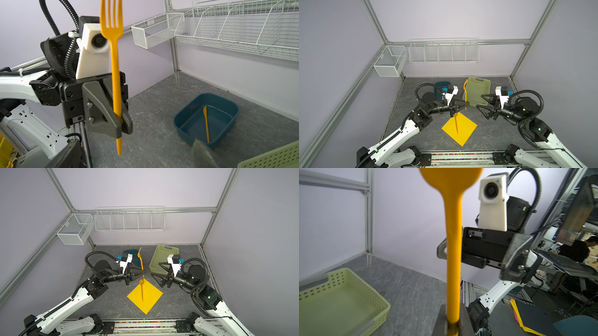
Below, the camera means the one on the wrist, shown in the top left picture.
hand-frame displacement to the orange fork at (115,60) (m; use signs: + is right and down and forward)	(-0.02, -0.04, +0.07)
